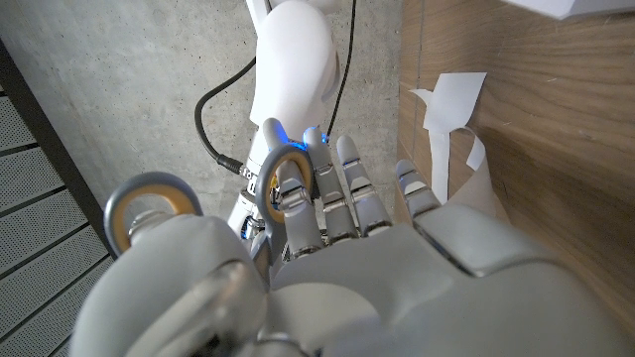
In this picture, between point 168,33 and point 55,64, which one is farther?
point 55,64

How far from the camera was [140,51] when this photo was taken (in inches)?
32.60

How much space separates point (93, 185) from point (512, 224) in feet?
5.384

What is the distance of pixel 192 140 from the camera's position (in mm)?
953

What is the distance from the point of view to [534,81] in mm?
200

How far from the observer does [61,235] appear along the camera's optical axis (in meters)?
1.060

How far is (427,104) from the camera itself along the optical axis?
464 millimetres

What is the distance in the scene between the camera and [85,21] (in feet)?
2.653

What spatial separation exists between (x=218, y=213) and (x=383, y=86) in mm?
905

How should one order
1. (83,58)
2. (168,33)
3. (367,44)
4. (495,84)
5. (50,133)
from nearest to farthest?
(495,84) < (367,44) < (168,33) < (83,58) < (50,133)

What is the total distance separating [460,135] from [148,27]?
103.0 cm

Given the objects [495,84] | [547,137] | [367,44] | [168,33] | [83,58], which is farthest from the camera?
[83,58]

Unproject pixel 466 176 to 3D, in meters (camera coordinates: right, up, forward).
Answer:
(0.228, 0.010, 0.325)

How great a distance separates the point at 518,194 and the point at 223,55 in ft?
2.911

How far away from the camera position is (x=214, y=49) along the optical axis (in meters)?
0.786

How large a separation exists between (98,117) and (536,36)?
1395 mm

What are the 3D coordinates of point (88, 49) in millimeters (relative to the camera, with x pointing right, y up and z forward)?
(-863, 478, 852)

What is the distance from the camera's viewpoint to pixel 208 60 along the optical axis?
0.806m

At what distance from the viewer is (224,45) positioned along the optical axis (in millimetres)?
776

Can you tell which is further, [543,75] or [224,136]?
[224,136]

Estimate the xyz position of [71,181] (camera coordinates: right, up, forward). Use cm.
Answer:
(-119.8, 0.7, 109.9)

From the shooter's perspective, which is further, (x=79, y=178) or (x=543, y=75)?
(x=79, y=178)

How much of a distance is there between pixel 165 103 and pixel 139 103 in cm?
12.1
